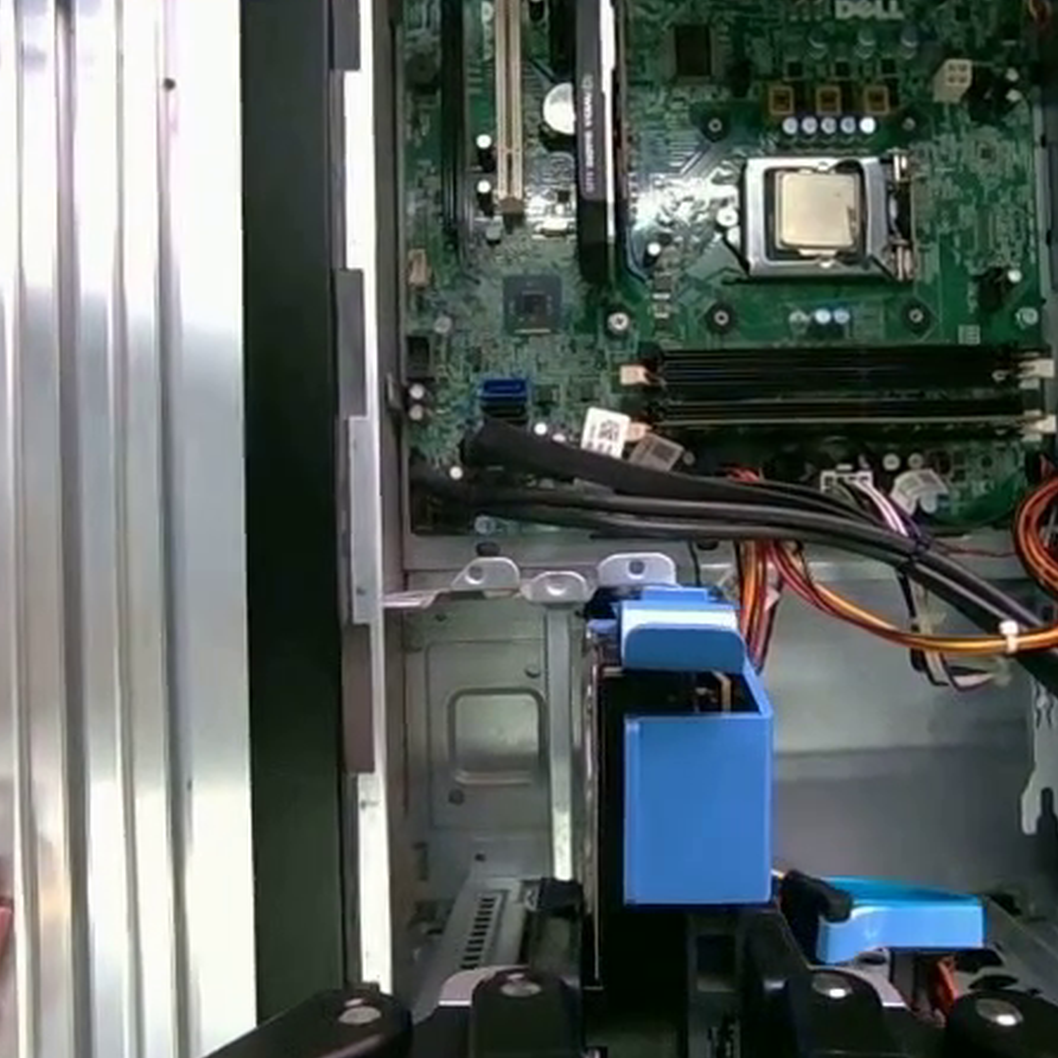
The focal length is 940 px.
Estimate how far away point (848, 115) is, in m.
0.36
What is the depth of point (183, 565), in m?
0.36
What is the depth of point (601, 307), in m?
0.35
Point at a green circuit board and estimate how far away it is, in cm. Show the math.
Pixel: (746, 60)
Edge pixels: (406, 214), (1034, 209)
Size in the image = √((1034 − 406)² + (214 − 209)²) = 628 px
Actual size ≈ 24.1 cm
Distance from the camera = focal length × actual size / size in the image = 940 × 24.1 / 628 = 36.1 cm
